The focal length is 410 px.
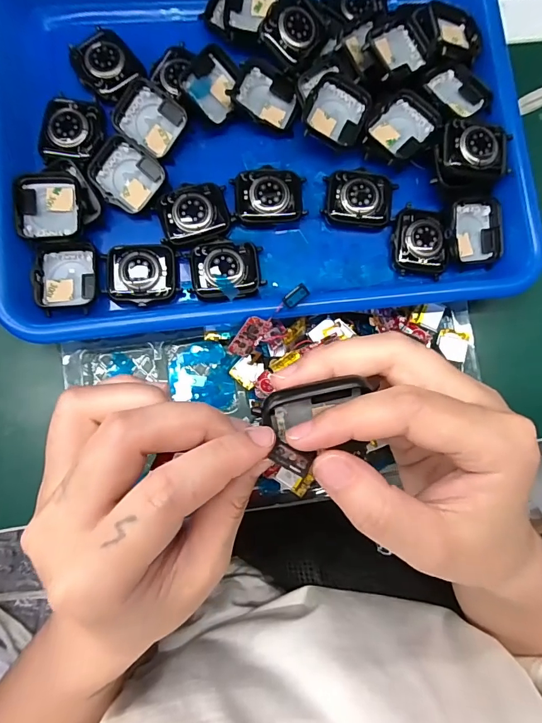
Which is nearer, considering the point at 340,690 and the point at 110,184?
the point at 340,690

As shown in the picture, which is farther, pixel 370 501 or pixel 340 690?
pixel 340 690

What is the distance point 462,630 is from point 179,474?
0.827 ft

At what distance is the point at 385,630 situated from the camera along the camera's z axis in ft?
0.804

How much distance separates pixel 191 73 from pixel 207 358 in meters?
0.179

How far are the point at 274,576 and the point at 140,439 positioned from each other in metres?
0.278

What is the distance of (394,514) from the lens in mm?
138

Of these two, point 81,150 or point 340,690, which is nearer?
point 340,690

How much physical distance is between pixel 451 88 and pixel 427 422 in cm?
25.3

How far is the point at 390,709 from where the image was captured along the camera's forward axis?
192 millimetres

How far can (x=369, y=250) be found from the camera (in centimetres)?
27.2

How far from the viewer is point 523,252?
25.9 centimetres

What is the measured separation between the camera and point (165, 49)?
271 mm

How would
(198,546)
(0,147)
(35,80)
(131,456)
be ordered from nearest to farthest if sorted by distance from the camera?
(131,456), (198,546), (0,147), (35,80)

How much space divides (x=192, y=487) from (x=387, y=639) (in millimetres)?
190

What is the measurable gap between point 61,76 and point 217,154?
0.126 meters

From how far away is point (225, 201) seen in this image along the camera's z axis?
0.262 metres

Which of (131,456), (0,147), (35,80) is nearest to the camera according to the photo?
(131,456)

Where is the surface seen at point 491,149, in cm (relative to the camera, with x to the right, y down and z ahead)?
(13.5, -13.0, 25.1)

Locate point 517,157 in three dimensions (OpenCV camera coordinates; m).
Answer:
(0.157, -0.130, 0.261)

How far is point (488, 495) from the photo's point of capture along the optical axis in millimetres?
148

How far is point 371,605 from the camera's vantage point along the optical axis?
27.5 centimetres

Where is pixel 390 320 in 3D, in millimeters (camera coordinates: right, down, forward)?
(78, -27, 269)
